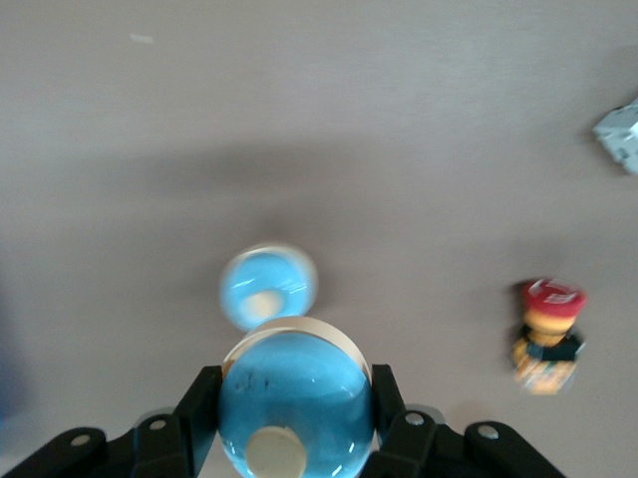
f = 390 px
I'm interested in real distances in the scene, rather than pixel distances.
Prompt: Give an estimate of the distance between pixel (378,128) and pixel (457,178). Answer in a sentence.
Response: The direct distance between pixel (378,128) and pixel (457,178) works out to 64 mm.

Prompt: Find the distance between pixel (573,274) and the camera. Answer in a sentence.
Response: The estimated depth of pixel (573,274) from the camera is 281 mm.

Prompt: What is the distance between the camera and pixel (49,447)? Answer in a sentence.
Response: From where the picture was taken, pixel (49,447) is about 101 mm away.

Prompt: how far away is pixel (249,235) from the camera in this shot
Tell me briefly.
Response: Along the camera's viewing axis, pixel (249,235) is 287 mm out.

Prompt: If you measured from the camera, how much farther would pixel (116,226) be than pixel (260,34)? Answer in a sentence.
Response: Seen from the camera, pixel (116,226) lies further off than pixel (260,34) by about 45 mm.

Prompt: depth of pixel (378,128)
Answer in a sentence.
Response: Relative to the camera, pixel (378,128) sits at a depth of 259 mm.

